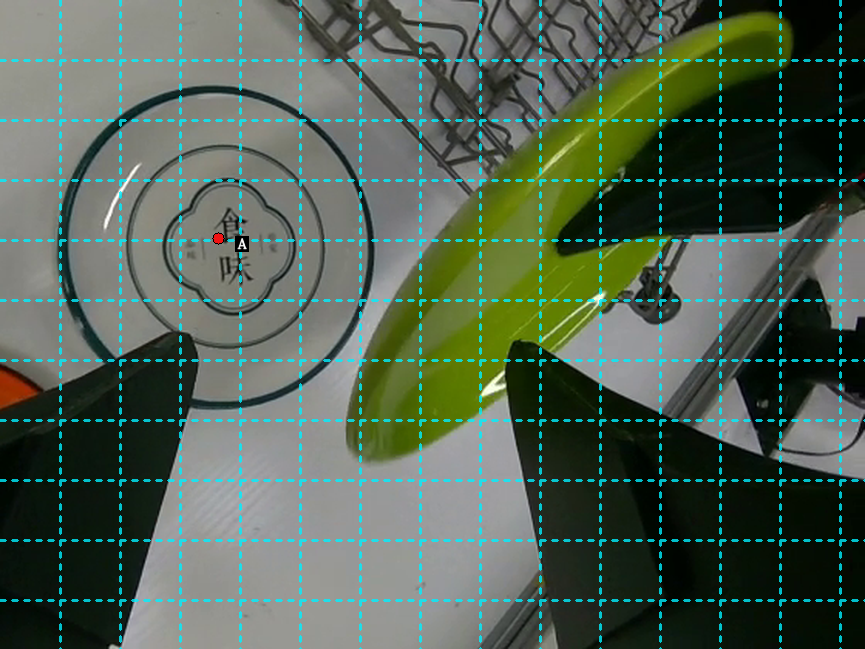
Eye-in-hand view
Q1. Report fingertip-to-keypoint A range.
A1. 222mm

